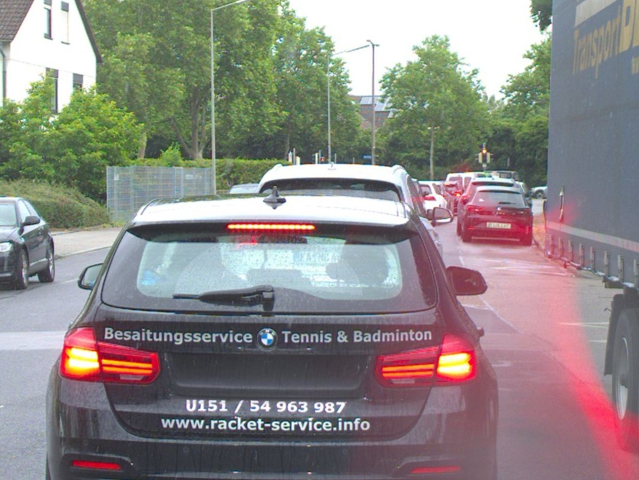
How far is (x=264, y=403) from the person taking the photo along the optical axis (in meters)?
7.05

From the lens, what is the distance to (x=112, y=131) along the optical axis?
6507 centimetres

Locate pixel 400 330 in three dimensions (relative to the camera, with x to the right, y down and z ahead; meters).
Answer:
(0.29, 0.32, 7.06)

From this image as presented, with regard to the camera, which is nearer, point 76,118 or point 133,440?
point 133,440

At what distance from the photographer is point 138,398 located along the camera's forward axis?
23.1ft

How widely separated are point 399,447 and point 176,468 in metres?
0.79

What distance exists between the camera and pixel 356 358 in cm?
701

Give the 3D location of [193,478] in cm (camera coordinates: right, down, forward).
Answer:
(-44, 83, 700)

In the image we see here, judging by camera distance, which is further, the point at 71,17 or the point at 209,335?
the point at 71,17

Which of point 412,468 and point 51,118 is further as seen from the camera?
point 51,118

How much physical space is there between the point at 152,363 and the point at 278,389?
456mm

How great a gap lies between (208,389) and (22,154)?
60.0m

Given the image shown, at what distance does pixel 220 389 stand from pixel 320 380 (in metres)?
0.35

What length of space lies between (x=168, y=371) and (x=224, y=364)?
205 mm

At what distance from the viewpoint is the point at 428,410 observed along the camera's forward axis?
23.2 ft

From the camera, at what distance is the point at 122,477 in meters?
7.03

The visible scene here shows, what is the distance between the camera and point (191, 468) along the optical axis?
277 inches

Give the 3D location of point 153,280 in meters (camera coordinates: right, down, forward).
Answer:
(-0.74, 0.18, 8.81)

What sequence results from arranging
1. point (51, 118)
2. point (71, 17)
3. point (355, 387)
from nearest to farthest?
point (355, 387) < point (51, 118) < point (71, 17)

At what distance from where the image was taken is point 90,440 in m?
7.03

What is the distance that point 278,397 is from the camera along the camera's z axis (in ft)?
23.1

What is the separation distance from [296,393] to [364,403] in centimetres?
25

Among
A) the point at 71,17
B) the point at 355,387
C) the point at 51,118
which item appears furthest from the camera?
the point at 71,17
